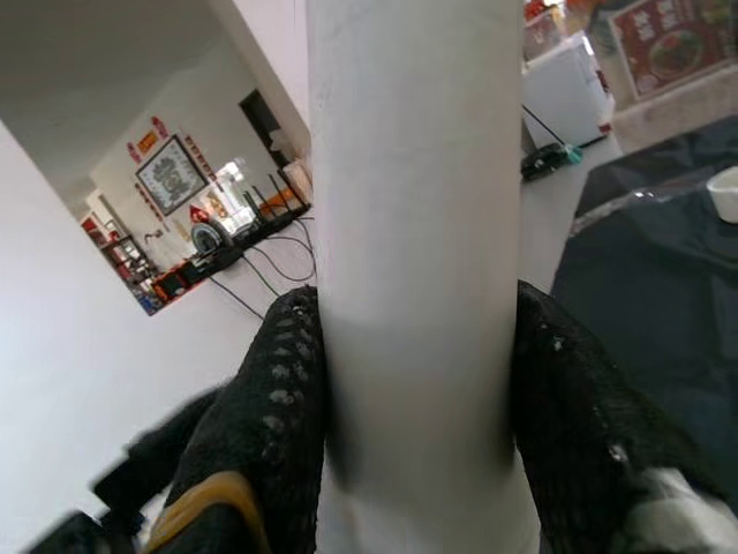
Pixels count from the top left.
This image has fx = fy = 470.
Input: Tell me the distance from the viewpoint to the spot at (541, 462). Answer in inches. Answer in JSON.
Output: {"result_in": 2.8}
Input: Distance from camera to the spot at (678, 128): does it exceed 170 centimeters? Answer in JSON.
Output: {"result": false}
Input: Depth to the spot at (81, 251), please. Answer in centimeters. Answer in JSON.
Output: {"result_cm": 105.7}
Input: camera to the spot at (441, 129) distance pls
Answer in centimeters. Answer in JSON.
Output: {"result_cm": 6.4}
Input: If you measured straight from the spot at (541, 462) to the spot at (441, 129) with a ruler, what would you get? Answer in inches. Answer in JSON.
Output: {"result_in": 2.0}
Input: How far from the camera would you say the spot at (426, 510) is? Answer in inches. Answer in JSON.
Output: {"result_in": 3.1}
